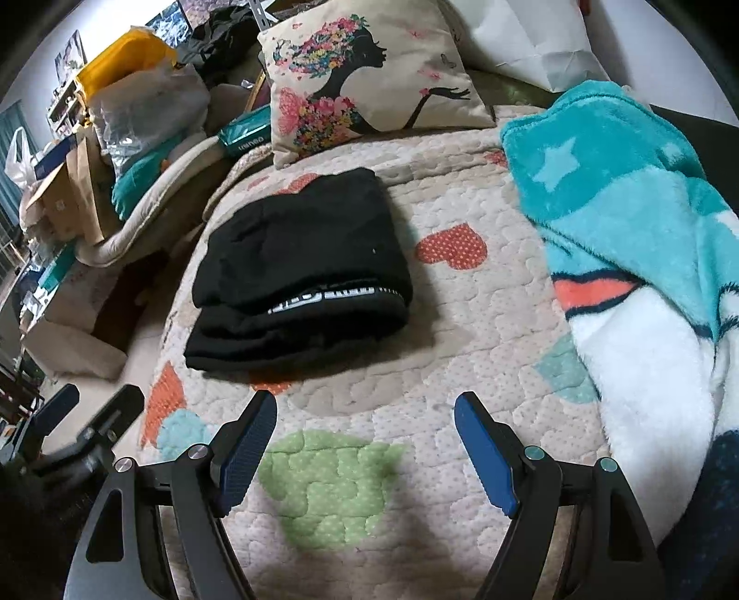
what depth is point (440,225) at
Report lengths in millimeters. It's about 258 millimeters away.
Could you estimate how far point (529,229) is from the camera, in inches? Roughly 8.8 inches.
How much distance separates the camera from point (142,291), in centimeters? Its depth is about 98.6 centimeters.
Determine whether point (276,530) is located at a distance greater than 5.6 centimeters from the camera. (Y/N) Y
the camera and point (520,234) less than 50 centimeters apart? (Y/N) Y
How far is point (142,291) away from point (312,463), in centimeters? Best guess: 129.1 centimeters.
